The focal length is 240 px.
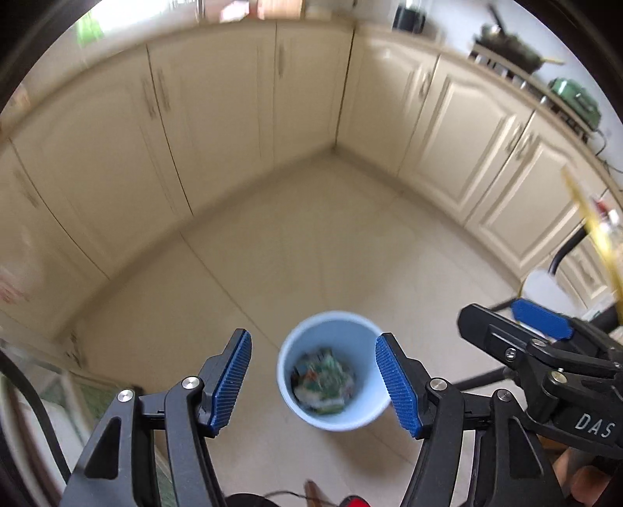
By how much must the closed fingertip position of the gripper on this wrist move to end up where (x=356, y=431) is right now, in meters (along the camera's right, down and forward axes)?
(0.148, 0.451, 0.532)

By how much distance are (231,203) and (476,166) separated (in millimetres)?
1125

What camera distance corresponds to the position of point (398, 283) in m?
0.96

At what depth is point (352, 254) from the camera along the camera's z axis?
1.02m

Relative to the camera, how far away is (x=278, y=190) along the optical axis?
1148 millimetres

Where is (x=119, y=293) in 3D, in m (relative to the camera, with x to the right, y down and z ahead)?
(-0.758, 0.067, 0.788)

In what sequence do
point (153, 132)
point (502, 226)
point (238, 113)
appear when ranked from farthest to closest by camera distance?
1. point (502, 226)
2. point (238, 113)
3. point (153, 132)

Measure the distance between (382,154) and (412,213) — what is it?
36.0 centimetres

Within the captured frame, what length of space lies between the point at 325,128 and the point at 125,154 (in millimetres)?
966

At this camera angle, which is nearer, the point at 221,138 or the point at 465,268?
the point at 221,138

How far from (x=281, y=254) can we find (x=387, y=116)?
0.85 meters

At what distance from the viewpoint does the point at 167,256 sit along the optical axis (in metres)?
0.89

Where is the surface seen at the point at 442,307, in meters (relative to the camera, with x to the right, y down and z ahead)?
(0.553, 0.129, 0.924)

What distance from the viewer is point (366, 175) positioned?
1296 mm

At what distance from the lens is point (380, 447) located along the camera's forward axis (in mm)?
640

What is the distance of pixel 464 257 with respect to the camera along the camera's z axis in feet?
3.48

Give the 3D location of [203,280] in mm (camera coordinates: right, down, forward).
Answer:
(-394, 16, 873)

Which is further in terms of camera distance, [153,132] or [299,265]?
[299,265]

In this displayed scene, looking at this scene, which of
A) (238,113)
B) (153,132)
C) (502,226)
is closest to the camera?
(153,132)

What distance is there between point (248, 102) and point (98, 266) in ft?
2.51

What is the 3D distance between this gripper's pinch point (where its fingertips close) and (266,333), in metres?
0.71

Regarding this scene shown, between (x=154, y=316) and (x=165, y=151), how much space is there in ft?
1.86

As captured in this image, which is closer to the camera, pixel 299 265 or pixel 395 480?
pixel 395 480

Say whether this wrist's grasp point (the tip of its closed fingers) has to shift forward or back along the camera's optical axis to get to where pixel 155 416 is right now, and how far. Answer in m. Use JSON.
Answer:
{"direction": "back", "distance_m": 0.067}

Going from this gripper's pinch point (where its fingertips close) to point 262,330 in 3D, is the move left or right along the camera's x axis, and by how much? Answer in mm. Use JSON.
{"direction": "left", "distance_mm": 154}

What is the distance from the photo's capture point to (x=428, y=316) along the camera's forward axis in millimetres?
901

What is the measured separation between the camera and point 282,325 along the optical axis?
834 millimetres
